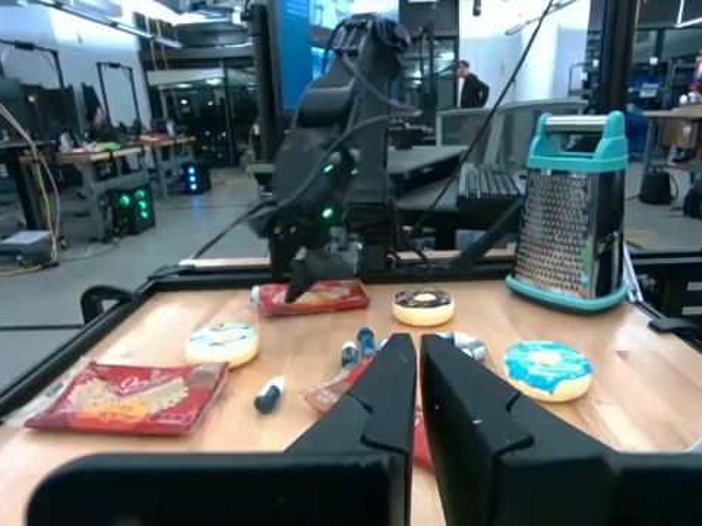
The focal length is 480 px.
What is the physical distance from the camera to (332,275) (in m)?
0.569

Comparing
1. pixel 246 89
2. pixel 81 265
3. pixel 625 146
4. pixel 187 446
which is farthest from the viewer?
pixel 246 89

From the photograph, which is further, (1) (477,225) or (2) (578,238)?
(1) (477,225)

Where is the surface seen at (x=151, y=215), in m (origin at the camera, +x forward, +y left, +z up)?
(4.754, 1.967, 0.467)

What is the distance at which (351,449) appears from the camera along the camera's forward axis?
5.9 centimetres

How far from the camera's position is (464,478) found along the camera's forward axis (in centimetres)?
7.4

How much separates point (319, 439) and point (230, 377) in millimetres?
483

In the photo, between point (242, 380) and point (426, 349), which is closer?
point (426, 349)

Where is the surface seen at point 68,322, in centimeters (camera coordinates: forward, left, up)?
(273.1, 160.3, -33.8)

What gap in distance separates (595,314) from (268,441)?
45.7cm

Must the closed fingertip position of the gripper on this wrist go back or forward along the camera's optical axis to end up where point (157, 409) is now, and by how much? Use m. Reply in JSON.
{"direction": "forward", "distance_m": 0.332}

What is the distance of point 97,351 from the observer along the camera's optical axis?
589mm

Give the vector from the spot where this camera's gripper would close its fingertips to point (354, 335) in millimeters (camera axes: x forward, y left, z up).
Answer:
(489, 9, -71)

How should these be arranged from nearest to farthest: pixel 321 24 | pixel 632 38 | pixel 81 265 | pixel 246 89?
pixel 632 38 → pixel 321 24 → pixel 81 265 → pixel 246 89

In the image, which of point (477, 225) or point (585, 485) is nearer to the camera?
point (585, 485)

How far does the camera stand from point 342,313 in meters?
0.666

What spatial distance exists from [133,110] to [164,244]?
2.110 m

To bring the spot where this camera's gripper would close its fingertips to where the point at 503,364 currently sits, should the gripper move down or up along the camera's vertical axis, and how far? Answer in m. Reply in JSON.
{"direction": "down", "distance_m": 0.091}

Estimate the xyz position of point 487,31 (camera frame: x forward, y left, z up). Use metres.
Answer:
(4.916, -1.437, 2.430)

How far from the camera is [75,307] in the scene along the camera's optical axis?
2.942 m

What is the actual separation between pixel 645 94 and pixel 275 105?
16.652 ft

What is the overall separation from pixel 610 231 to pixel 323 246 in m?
0.370

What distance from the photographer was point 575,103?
160.7 centimetres

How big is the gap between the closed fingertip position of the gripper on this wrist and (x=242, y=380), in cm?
43.4

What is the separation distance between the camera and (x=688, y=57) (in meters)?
4.477

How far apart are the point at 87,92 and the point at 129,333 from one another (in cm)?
501.8

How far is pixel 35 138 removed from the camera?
3851 millimetres
